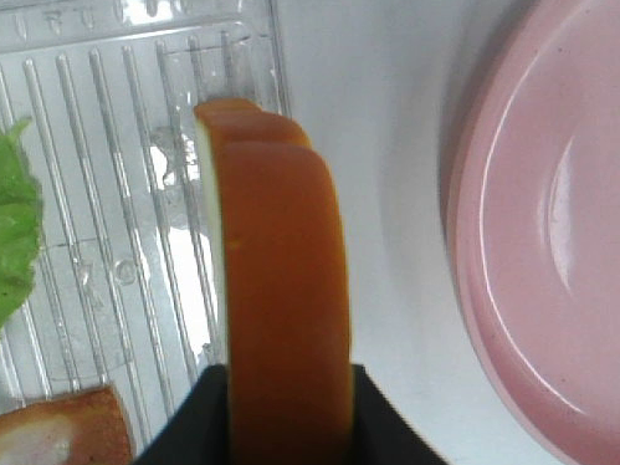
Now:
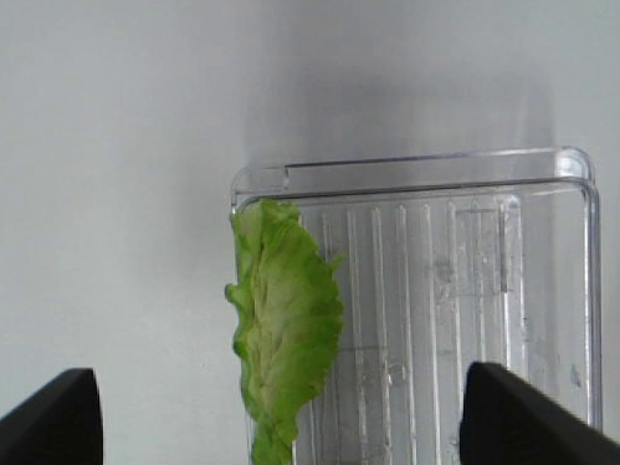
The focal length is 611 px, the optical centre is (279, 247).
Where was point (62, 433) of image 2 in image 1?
on the gripper
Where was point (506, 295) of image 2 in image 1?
hidden
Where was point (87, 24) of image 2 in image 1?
out of view
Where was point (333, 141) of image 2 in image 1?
out of view
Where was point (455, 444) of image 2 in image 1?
[210, 346]
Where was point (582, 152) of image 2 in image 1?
out of view
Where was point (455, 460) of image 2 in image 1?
[213, 364]
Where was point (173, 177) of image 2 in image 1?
out of view
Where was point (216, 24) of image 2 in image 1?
out of view
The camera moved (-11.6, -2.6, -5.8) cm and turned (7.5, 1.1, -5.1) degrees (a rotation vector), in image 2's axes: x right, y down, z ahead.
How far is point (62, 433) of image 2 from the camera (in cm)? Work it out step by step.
Match in image 1: it moves with the camera, so can't triangulate
Depth by eye ≈ 10.0 cm
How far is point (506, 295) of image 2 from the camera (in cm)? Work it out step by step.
Match in image 1: hidden, so can't triangulate
Depth by eye ≈ 27.9 cm
